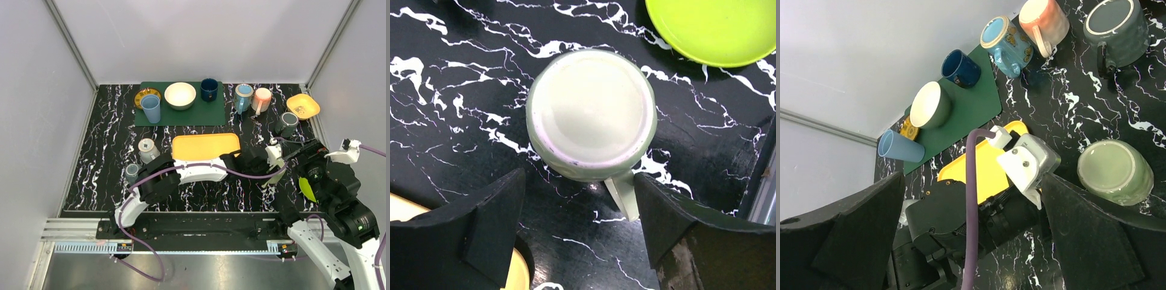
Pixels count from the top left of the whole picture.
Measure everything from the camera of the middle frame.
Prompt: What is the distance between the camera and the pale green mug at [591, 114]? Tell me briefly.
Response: Looking through the camera, the pale green mug at [591, 114] is about 13.7 centimeters away.

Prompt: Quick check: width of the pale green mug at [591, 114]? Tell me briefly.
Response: Side to side, the width of the pale green mug at [591, 114] is about 7.5 centimeters.

